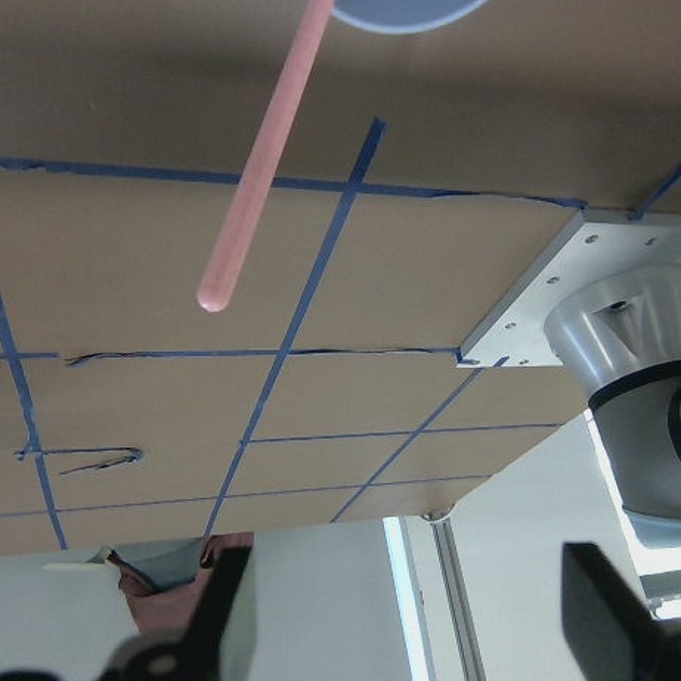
1. How far away does the pink chopstick sit from the point where this was shot? Measure in cm.
21.4 centimeters.
2. left/right + up/down from the tool axis to the pink chopstick
Measure in cm.
4.9 centimeters left; 8.5 centimeters up.
